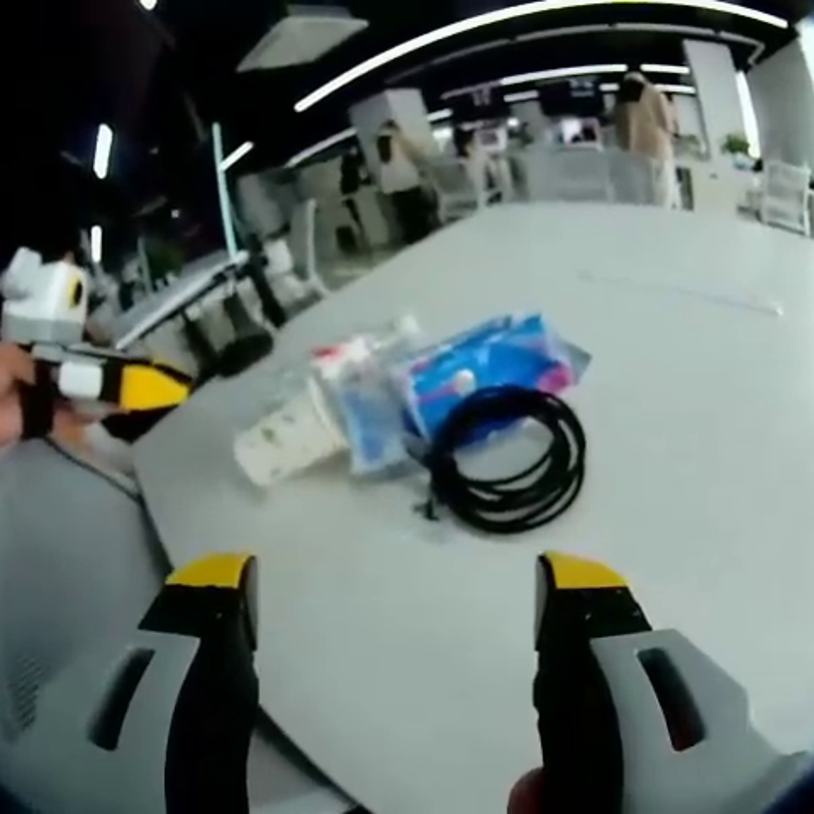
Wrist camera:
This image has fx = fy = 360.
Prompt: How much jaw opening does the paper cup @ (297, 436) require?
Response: Roughly 2.0 in.

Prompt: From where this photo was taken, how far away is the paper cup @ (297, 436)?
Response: That's 10.3 in.

